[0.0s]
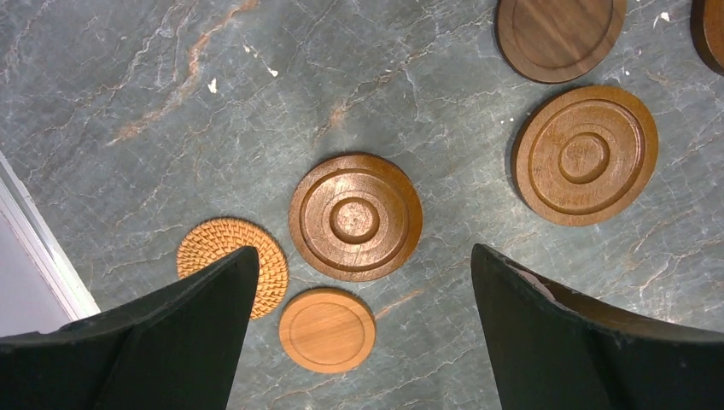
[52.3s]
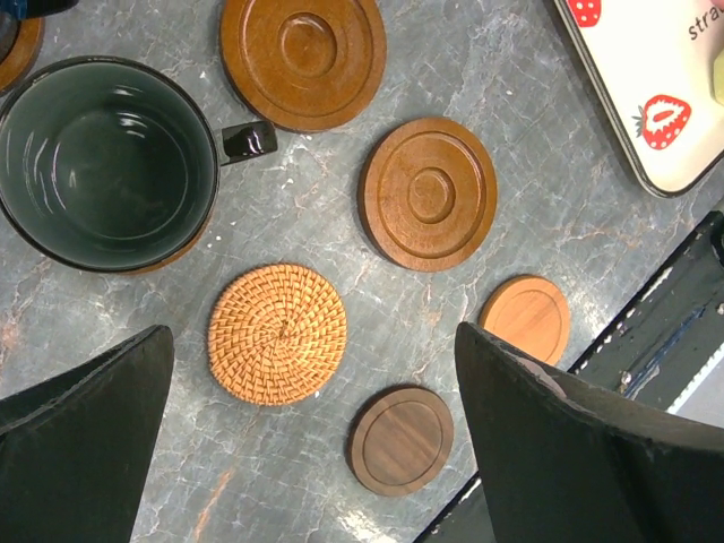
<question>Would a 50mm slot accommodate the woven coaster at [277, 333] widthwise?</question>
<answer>no</answer>
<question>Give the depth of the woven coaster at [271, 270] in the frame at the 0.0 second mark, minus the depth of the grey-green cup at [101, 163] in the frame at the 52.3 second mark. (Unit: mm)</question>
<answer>43mm</answer>
